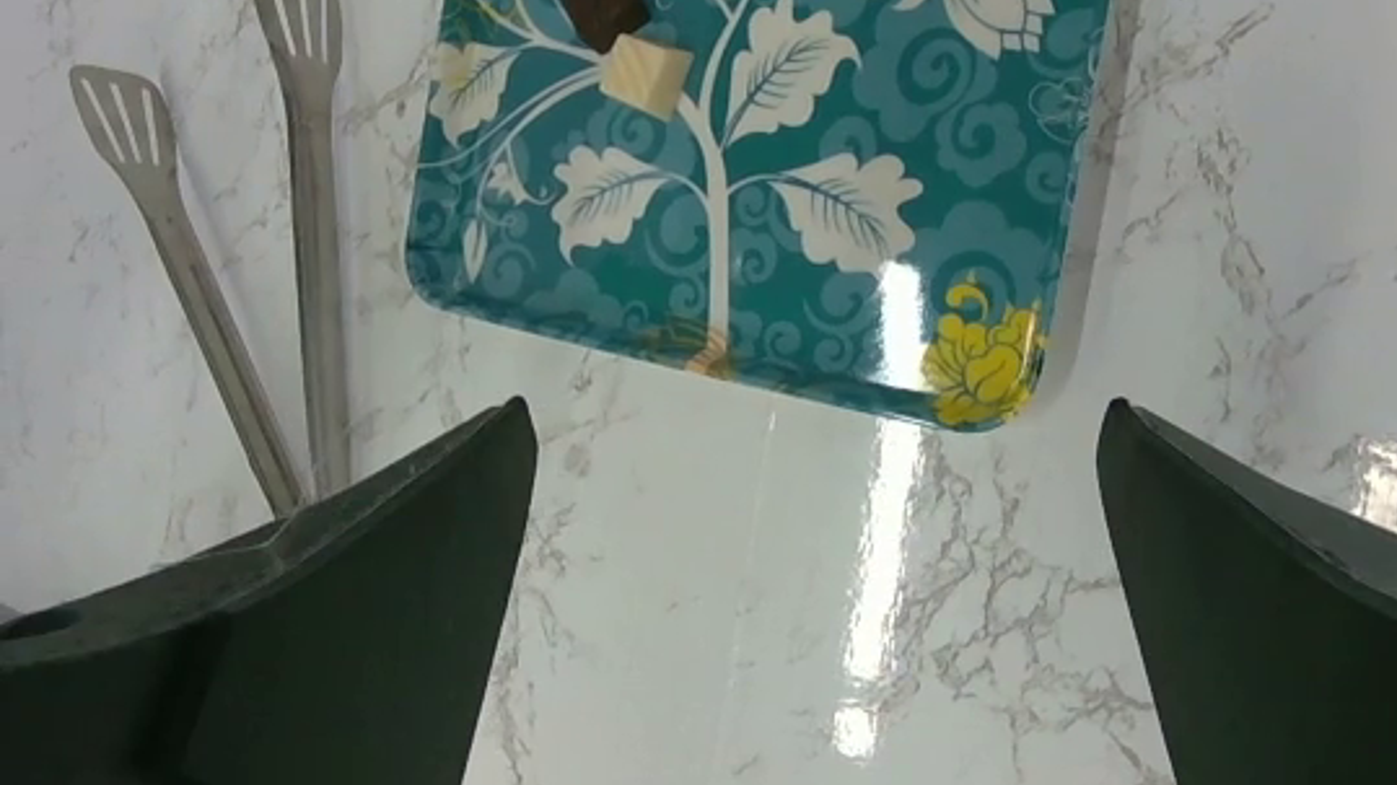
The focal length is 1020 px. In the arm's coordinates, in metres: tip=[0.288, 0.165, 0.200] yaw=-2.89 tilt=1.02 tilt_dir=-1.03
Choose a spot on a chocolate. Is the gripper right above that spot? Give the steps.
Chocolate: pixel (602, 1)
Where the gripper would land: (1067, 401)
Offset right in the image ≈ -0.162 m
Offset up in the image ≈ 0.148 m
Image right, in the arm's axes = (cos(yaw), sin(yaw)) = (cos(-2.89), sin(-2.89)) = (-0.969, -0.249)
Image up, in the arm's axes = (-sin(yaw), cos(yaw)) = (0.249, -0.969)
Move = offset right * image right + offset up * image up = -0.162 * (-0.969, -0.249) + 0.148 * (0.249, -0.969) = (0.194, -0.103) m
New position = tip + move = (0.288, 0.165) + (0.194, -0.103) = (0.482, 0.062) m
Distance to move = sqrt(0.194^2 + (-0.103)^2) = 0.220 m
Lined up (within 0.02 m)? 0.220 >= 0.02, so no
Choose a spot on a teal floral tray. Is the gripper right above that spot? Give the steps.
Teal floral tray: pixel (838, 229)
Where the gripper would land: (1067, 401)
Offset right in the image ≈ -0.076 m
Offset up in the image ≈ 0.060 m
Image right, in the arm's axes = (cos(yaw), sin(yaw)) = (cos(-2.89), sin(-2.89)) = (-0.969, -0.249)
Image up, in the arm's axes = (-sin(yaw), cos(yaw)) = (0.249, -0.969)
Move = offset right * image right + offset up * image up = -0.076 * (-0.969, -0.249) + 0.060 * (0.249, -0.969) = (0.089, -0.039) m
New position = tip + move = (0.288, 0.165) + (0.089, -0.039) = (0.377, 0.126) m
Distance to move = sqrt(0.089^2 + (-0.039)^2) = 0.097 m
Lined up (within 0.02 m)? 0.097 >= 0.02, so no
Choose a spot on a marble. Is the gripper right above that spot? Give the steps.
Marble: pixel (820, 664)
Where the gripper would land: (1067, 401)
Offset right in the image ≈ -0.088 m
Offset up in the image ≈ -0.091 m
Image right, in the arm's axes = (cos(yaw), sin(yaw)) = (cos(-2.89), sin(-2.89)) = (-0.969, -0.249)
Image up, in the arm's axes = (-sin(yaw), cos(yaw)) = (0.249, -0.969)
Move = offset right * image right + offset up * image up = -0.088 * (-0.969, -0.249) + (-0.091) * (0.249, -0.969) = (0.063, 0.110) m
New position = tip + move = (0.288, 0.165) + (0.063, 0.110) = (0.351, 0.275) m
Distance to move = sqrt(0.063^2 + 0.110^2) = 0.127 m
Lined up (within 0.02 m)? 0.127 >= 0.02, so no
